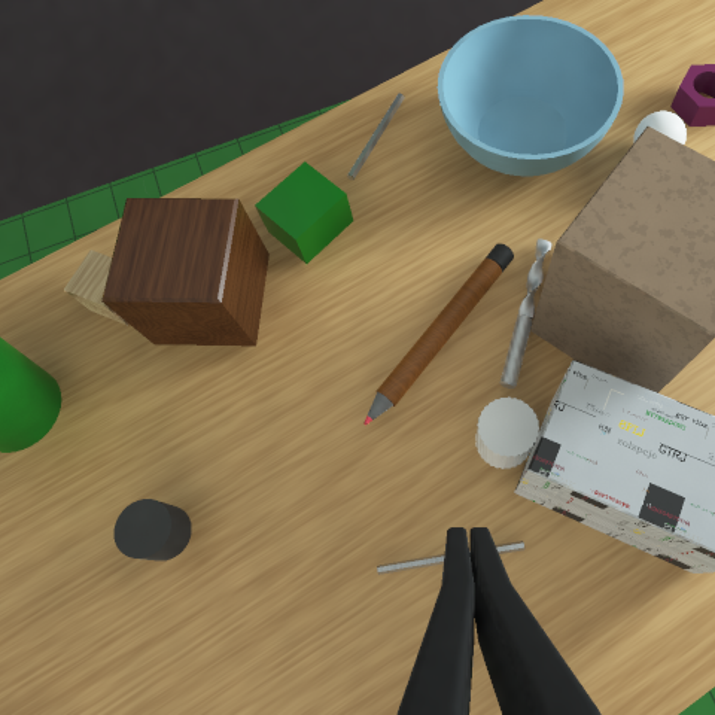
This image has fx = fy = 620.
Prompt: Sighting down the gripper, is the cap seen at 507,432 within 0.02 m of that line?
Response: no

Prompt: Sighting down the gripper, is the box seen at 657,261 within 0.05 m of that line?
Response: no

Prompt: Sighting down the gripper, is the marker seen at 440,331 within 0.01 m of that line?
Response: no

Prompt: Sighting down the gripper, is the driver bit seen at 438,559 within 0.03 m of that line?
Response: no

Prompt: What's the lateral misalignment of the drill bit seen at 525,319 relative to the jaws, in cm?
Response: right 4.5 cm

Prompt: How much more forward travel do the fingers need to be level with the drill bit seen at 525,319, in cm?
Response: 19.9 cm

